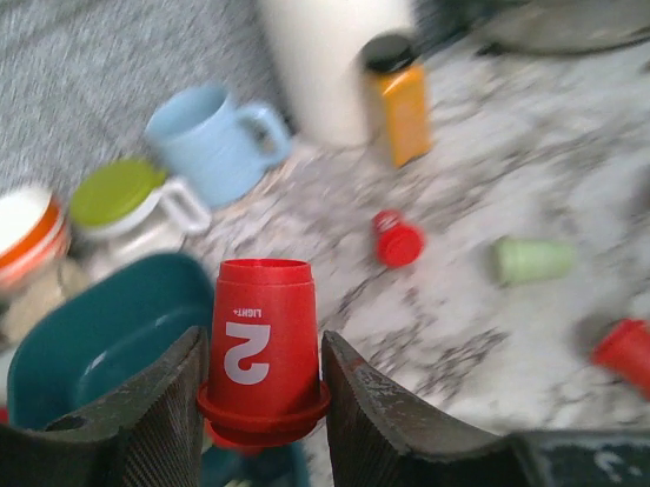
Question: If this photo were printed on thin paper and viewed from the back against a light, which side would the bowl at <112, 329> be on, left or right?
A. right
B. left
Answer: A. right

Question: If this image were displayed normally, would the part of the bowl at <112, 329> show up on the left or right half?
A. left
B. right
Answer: A. left

